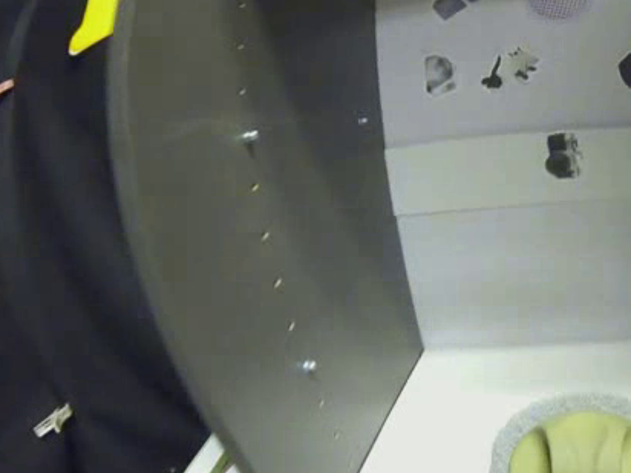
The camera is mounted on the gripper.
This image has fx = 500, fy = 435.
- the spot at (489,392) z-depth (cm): 36.1
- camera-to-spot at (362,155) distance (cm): 42.1
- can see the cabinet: True.
